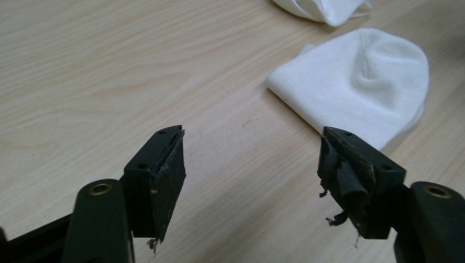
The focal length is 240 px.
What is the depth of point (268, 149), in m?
0.15
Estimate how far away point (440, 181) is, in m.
0.14
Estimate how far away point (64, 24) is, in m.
0.20
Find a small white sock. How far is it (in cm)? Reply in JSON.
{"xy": [352, 84], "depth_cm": 16.4}
